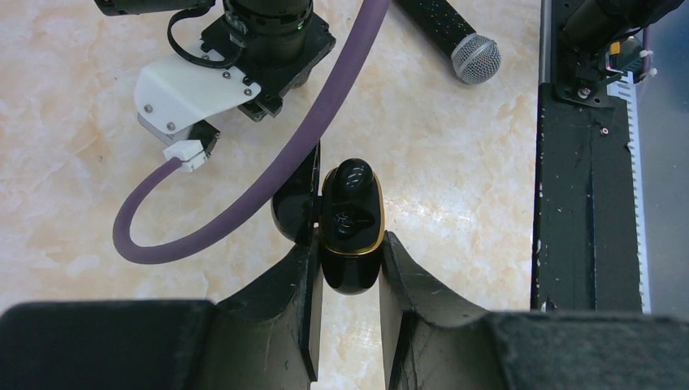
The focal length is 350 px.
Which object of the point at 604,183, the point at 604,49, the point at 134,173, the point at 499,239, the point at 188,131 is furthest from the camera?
the point at 604,49

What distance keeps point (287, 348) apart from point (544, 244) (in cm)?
37.4

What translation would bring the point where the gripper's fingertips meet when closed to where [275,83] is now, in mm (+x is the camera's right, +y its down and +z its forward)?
(-56, -103, 115)

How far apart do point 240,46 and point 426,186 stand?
222mm

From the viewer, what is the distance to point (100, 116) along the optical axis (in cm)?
33.8

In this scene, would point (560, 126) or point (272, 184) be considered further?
point (560, 126)

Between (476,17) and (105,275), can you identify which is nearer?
(105,275)

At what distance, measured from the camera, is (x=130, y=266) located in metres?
0.304

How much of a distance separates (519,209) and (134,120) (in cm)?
40.7

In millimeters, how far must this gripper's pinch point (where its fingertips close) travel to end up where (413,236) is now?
214

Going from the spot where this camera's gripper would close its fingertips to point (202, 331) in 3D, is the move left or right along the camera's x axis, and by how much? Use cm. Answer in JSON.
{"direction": "left", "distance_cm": 1.6}

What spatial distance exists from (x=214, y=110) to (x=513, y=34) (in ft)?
1.315

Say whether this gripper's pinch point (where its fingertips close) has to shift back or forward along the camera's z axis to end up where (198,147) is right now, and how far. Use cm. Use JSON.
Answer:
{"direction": "forward", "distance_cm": 10.4}

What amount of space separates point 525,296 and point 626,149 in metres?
0.231

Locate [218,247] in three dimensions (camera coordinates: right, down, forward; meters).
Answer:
(-0.120, 0.048, 0.320)

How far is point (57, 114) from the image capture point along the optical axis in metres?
0.332

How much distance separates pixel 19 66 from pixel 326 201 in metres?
0.404

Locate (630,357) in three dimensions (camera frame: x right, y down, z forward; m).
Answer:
(0.025, 0.014, 0.030)

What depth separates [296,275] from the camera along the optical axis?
94 mm

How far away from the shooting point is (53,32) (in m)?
0.355

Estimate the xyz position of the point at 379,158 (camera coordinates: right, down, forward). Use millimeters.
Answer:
(30, -38, 370)

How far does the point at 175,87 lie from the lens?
0.233m

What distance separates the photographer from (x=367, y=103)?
1.272 ft

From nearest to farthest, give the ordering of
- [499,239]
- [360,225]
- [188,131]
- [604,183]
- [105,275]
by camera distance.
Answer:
1. [360,225]
2. [188,131]
3. [105,275]
4. [499,239]
5. [604,183]

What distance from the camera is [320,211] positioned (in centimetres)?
12.0

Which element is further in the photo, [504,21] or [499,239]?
[504,21]

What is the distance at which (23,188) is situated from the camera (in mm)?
308
